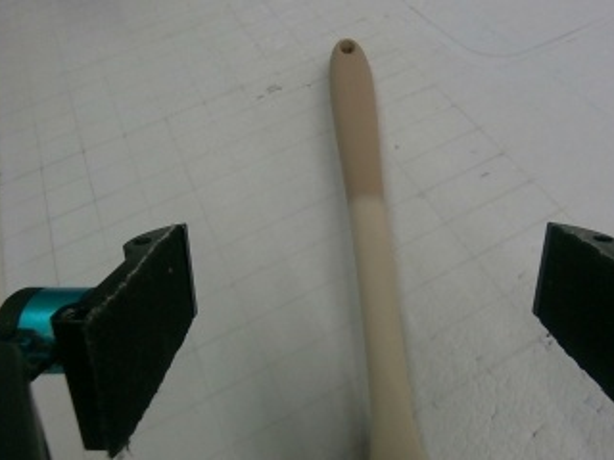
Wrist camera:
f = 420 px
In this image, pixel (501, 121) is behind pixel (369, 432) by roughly 7 cm.
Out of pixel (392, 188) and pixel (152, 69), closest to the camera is pixel (392, 188).
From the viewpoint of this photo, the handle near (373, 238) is 18 cm away.
